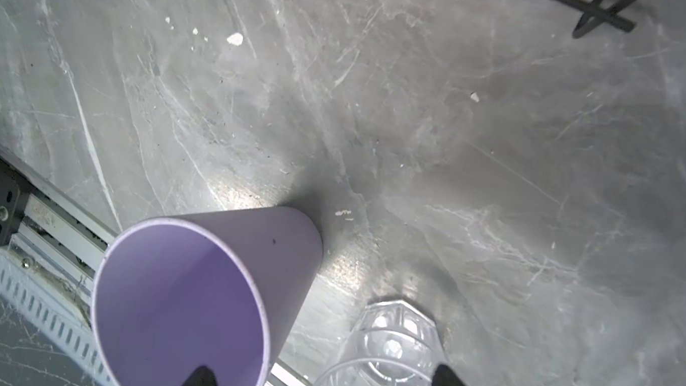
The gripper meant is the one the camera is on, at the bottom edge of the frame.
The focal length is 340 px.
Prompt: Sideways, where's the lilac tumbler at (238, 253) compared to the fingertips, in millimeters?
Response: left by 30 mm

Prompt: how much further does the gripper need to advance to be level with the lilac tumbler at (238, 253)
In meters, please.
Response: about 0.045 m

